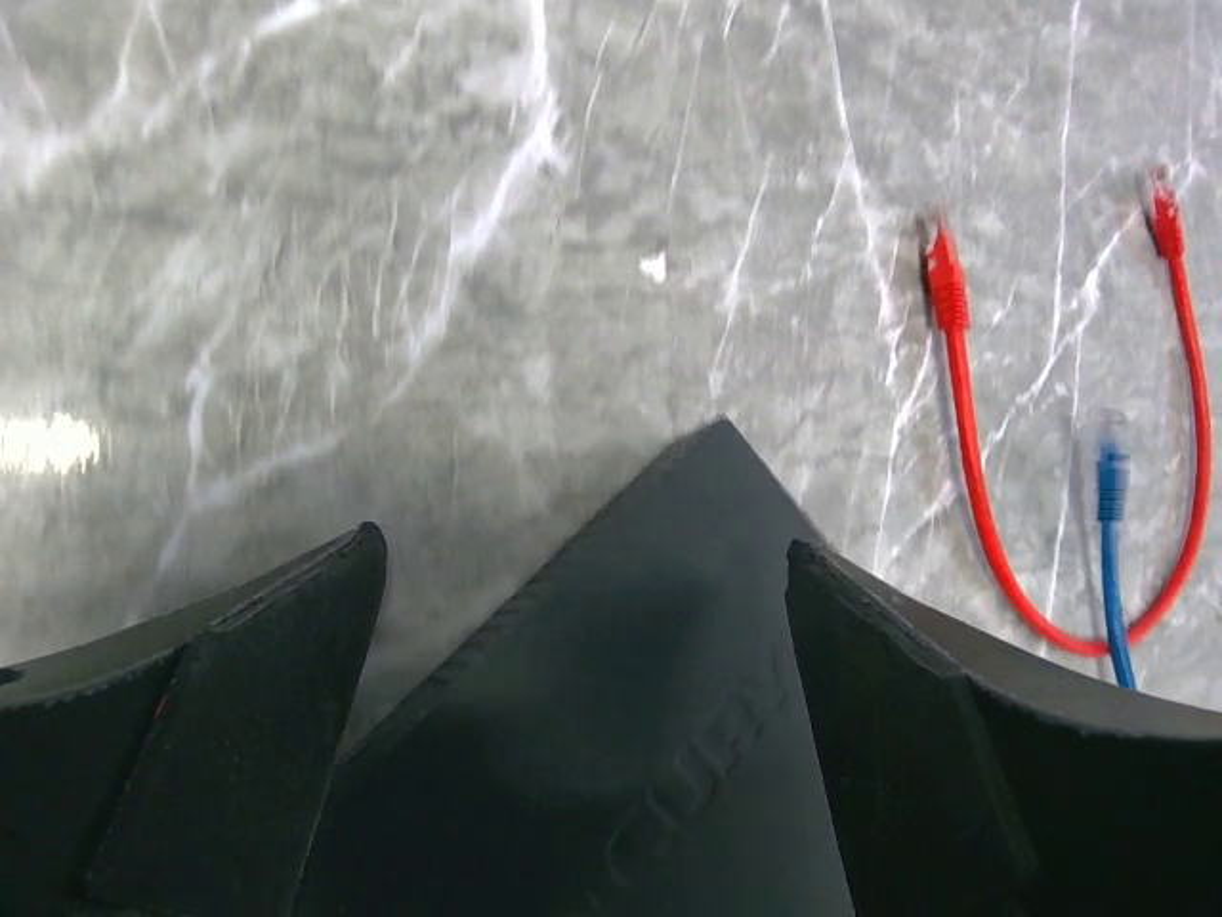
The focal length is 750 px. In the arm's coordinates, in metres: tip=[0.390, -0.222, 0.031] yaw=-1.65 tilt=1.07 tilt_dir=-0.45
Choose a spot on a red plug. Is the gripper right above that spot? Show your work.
Red plug: at (944, 268)
Where the gripper would land: (569, 551)
Gap right in the image ≈ 0.148 m
Gap up in the image ≈ 0.091 m
Image right, in the arm's axes = (cos(yaw), sin(yaw)) = (cos(-1.65), sin(-1.65)) = (-0.079, -0.997)
Image up, in the arm's axes = (-sin(yaw), cos(yaw)) = (0.997, -0.079)
Move = gap right × image right + gap up × image up = 0.148 × (-0.079, -0.997) + 0.091 × (0.997, -0.079) = (0.079, -0.155) m
New position = tip + move = (0.390, -0.222) + (0.079, -0.155) = (0.469, -0.377) m
Distance to move = √(0.079² + (-0.155)²) = 0.174 m
Lined up (within 0.02 m)? 0.174 ≥ 0.02, so no
